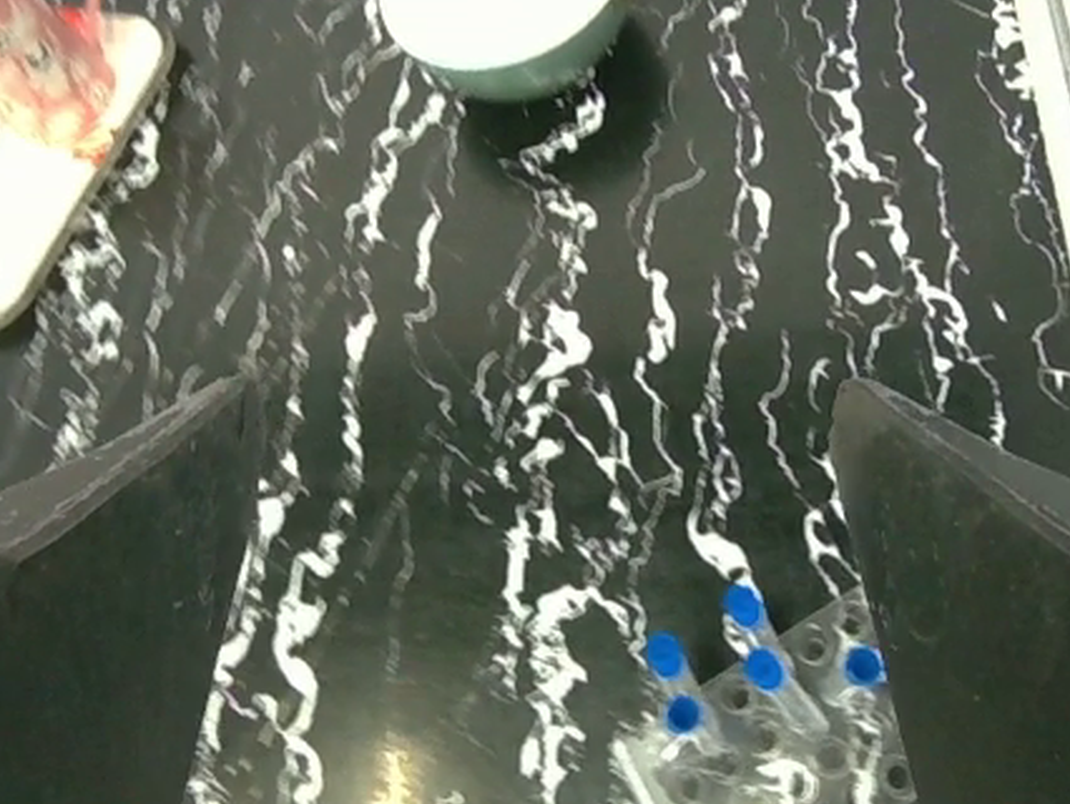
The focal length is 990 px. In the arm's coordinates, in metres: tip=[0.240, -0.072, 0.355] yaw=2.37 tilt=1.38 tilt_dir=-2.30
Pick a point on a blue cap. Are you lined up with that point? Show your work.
Blue cap: pixel (762, 667)
Going straight down, the gripper lands at: (741, 668)
Error right in the picture ≈ 0.013 m
Error up in the picture ≈ -0.009 m
Picture right, in the arm's axes = (cos(yaw), sin(yaw)) = (cos(2.37), sin(2.37)) = (-0.717, 0.697)
Picture up, in the arm's axes = (-sin(yaw), cos(yaw)) = (-0.697, -0.717)
Move = error right × picture right + error up × picture up = 0.013 × (-0.717, 0.697) + (-0.009) × (-0.697, -0.717) = (-0.003, 0.016) m
New position = tip + move = (0.240, -0.072) + (-0.003, 0.016) = (0.237, -0.056) m
Distance to move = √((-0.003)² + 0.016²) = 0.016 m
Lined up (within 0.02 m)? 0.016 < 0.02, so yes
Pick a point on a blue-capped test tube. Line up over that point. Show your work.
Blue-capped test tube: pixel (689, 722)
Going straight down, the gripper lands at: (741, 668)
Error right in the picture ≈ -0.016 m
Error up in the picture ≈ -0.027 m
Picture right, in the arm's axes = (cos(yaw), sin(yaw)) = (cos(2.37), sin(2.37)) = (-0.717, 0.697)
Picture up, in the arm's axes = (-sin(yaw), cos(yaw)) = (-0.697, -0.717)
Move = error right × picture right + error up × picture up = -0.016 × (-0.717, 0.697) + (-0.027) × (-0.697, -0.717) = (0.030, 0.008) m
New position = tip + move = (0.240, -0.072) + (0.030, 0.008) = (0.270, -0.064) m
Distance to move = √(0.030² + 0.008²) = 0.031 m
Lined up before the move (within 0.02 m)? 0.031 ≥ 0.02, so no
